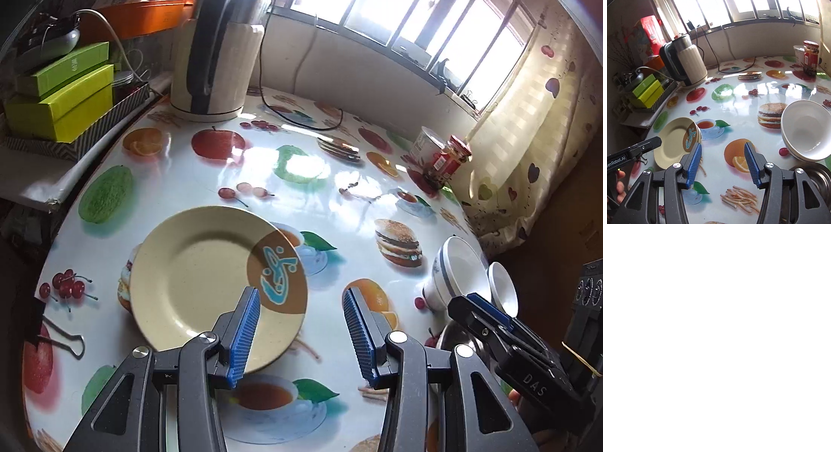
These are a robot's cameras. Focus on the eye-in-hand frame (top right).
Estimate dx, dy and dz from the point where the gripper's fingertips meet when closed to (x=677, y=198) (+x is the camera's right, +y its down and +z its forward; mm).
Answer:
(-30, 7, -85)

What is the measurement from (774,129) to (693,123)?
19.0cm

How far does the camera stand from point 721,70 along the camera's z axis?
1.647ft

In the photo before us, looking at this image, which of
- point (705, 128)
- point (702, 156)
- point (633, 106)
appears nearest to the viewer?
point (702, 156)

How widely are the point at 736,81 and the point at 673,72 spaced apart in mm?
242

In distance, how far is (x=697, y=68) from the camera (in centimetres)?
42.9

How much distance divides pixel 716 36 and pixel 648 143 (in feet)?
2.037

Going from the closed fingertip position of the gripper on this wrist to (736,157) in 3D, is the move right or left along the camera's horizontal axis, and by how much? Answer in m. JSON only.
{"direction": "right", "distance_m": 0.030}

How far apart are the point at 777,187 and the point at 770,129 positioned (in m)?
0.184

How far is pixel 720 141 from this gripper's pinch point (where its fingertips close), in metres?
0.113

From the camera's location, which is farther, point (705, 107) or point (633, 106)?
point (633, 106)

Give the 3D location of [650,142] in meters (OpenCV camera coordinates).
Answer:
(-0.103, 0.044, 0.129)

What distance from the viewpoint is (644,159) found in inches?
10.70

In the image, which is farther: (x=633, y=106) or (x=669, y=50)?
(x=633, y=106)

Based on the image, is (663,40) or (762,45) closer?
(762,45)

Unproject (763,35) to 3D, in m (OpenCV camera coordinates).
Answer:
(0.236, -0.420, 0.421)

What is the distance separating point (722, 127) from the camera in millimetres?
262

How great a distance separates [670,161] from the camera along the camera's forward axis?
213mm

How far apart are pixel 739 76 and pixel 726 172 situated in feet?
1.156

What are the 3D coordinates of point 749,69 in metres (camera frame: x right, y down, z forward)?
(0.132, -0.189, 0.429)

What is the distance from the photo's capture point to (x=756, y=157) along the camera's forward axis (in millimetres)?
84

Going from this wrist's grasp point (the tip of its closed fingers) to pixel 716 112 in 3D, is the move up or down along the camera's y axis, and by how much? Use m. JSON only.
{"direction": "up", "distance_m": 0.041}

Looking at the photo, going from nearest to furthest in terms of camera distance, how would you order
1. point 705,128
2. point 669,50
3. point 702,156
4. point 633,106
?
1. point 702,156
2. point 705,128
3. point 669,50
4. point 633,106

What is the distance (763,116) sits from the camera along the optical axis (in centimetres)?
24.3

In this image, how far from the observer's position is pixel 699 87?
1.470 feet

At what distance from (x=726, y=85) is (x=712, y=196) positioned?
0.349 meters

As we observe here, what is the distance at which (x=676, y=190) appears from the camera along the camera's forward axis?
0.049 m
